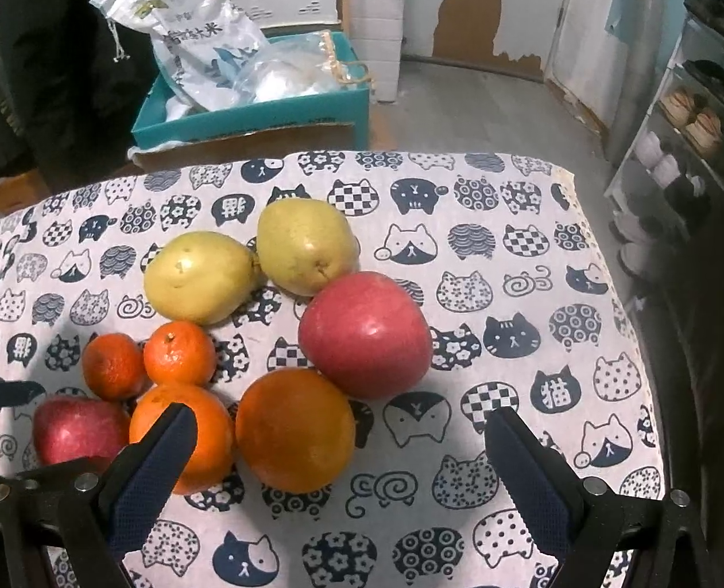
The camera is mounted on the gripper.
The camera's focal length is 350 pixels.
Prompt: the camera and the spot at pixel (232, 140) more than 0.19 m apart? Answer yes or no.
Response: yes

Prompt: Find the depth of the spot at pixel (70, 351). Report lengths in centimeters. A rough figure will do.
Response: 21 cm.

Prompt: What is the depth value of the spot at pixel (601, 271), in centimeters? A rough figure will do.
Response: Maybe 24 cm.

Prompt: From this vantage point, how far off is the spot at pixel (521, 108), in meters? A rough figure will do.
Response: It's 1.16 m away.

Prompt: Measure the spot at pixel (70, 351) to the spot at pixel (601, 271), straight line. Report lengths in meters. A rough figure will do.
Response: They're about 0.44 m apart.

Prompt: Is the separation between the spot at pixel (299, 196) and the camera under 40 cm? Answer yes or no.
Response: yes

